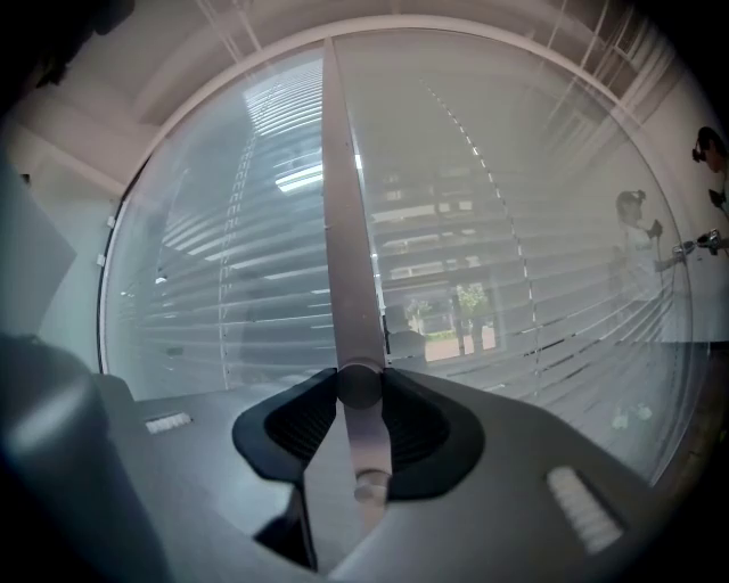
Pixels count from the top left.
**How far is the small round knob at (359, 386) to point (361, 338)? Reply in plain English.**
From the small round knob at (359, 386) to point (361, 338) it is 0.029 m.

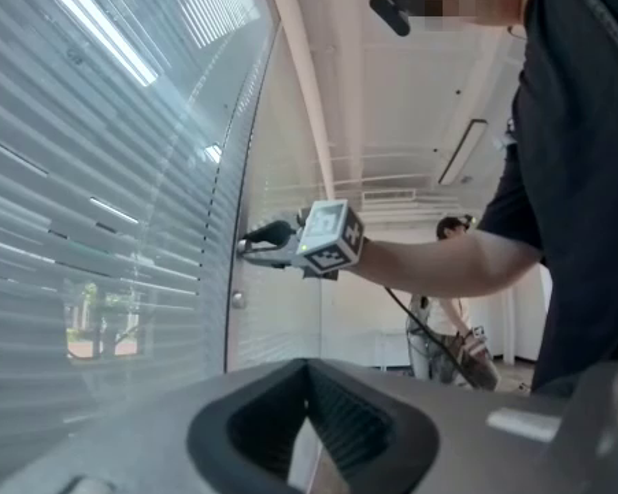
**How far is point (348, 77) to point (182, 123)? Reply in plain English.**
From point (348, 77) to point (182, 123) it is 2.637 m.

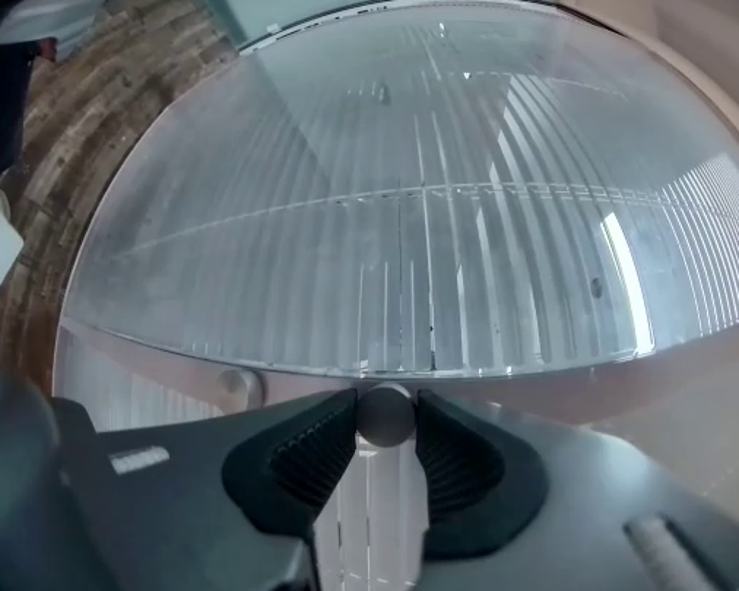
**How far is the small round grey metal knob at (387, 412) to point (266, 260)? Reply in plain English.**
From the small round grey metal knob at (387, 412) to point (266, 260) it is 0.151 m.

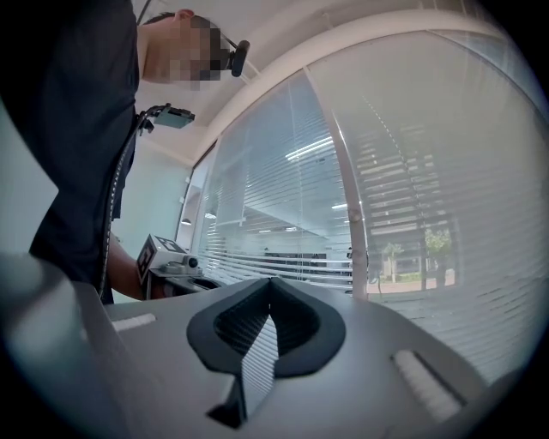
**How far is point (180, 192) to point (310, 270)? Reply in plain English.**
From point (180, 192) to point (310, 270) it is 1.897 m.

